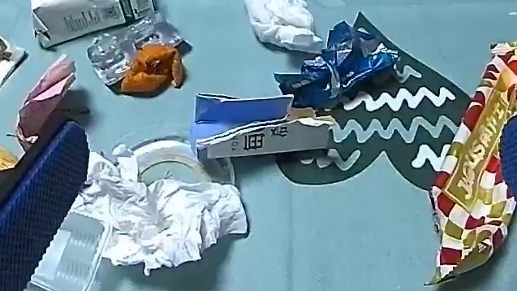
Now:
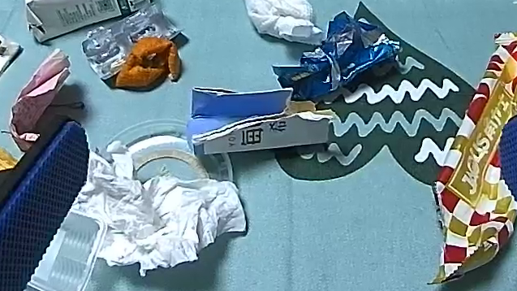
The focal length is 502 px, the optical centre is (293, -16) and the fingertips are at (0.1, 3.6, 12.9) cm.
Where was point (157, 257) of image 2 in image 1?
[161, 257]
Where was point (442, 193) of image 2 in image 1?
[438, 197]
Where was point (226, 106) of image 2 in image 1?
[229, 111]
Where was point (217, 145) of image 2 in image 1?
[220, 149]
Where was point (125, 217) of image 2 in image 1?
[130, 218]
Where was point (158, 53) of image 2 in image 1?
[162, 60]
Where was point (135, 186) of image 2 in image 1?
[140, 188]
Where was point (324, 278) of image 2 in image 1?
[322, 280]
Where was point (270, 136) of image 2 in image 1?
[272, 142]
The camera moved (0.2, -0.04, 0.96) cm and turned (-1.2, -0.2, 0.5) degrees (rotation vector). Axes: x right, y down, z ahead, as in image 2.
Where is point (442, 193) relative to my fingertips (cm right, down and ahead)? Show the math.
Same point in image 1: (438, 197)
Lens distortion: too large to triangulate
Depth by eye ≈ 26.1 cm
Right of the camera ≈ 8.5 cm
Down from the camera ≈ 11.9 cm
From the fingertips = (right, down, depth) − fingertips = (8.5, 11.9, 26.1) − (0.1, 3.6, 12.9) = (8.4, 8.3, 13.2) cm
Would the fingertips close on that exact spot? no
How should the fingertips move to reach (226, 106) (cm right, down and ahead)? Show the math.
Same point in image 1: (229, 111)
Lens distortion: small
Corrected for the turn = (229, 111) rotated by (1.2, 0.2, -0.5) degrees = (232, 100)
Parallax in x = 232 − 226 = 6 px, too small to triangulate
Depth by eye ≈ 30.6 cm
Right of the camera ≈ -4.2 cm
Down from the camera ≈ 7.6 cm
From the fingertips = (right, down, depth) − fingertips = (-4.2, 7.6, 30.6) − (0.1, 3.6, 12.9) = (-4.3, 4.0, 17.7) cm
Would the fingertips close on that exact spot? no
